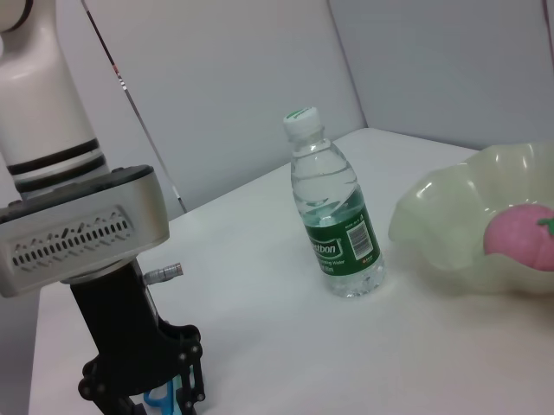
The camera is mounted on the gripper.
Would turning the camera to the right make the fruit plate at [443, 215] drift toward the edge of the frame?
no
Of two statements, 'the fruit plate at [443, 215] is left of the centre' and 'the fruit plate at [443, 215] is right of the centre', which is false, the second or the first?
the first
